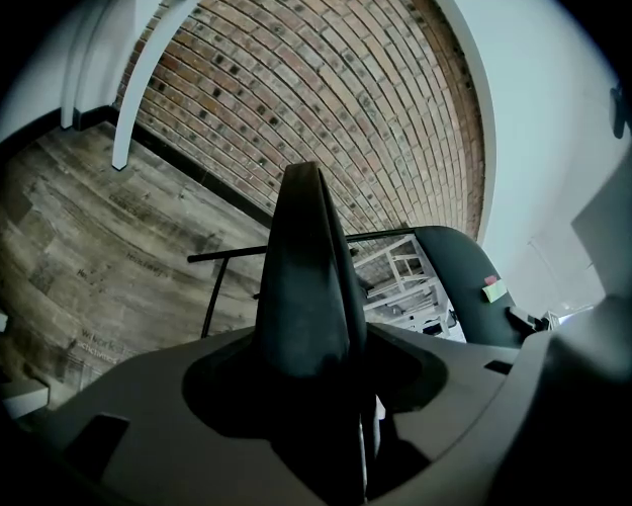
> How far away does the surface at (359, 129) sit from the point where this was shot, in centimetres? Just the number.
55.3
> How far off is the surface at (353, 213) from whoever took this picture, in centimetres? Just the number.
92.1
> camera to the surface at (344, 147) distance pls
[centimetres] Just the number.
61.8
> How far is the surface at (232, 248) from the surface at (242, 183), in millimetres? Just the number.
342
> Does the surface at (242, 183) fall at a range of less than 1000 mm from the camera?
yep
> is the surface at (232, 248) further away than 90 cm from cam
nope
